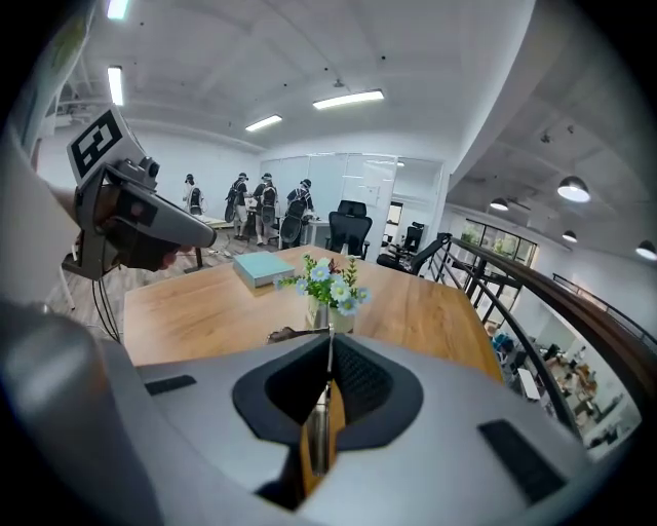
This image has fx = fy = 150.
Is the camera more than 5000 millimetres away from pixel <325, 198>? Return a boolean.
false
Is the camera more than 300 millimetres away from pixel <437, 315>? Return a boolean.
true
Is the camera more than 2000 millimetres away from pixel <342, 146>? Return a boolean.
true
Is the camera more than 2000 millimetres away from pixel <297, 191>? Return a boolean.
true
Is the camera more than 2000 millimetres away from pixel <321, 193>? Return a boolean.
true
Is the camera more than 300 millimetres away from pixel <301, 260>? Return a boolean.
true
